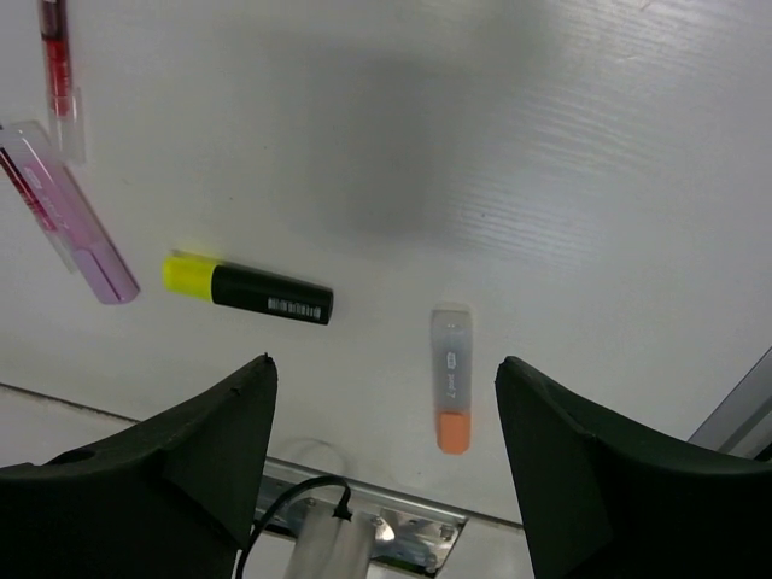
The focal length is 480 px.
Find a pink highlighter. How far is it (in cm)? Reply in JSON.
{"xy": [39, 175], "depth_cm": 27.0}
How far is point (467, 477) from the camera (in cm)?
37.8
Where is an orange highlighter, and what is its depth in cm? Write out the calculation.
Position in the image: (451, 320)
Opposite edges: (434, 379), (471, 379)
Span in the image = 471 - 434 = 37 px
Actual span ≈ 2.4 cm
Depth = focal length × actual span / span in the image = 480 × 2.4 / 37 = 31.1 cm
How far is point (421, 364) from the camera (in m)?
0.316
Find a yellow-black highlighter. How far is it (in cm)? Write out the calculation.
Position in the image: (218, 282)
Opposite edges: (163, 269), (331, 310)
Span in the image = √((331 - 163)² + (310 - 269)²) = 173 px
Actual span ≈ 10.7 cm
Depth = focal length × actual span / span in the image = 480 × 10.7 / 173 = 29.7 cm
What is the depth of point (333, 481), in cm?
36.6
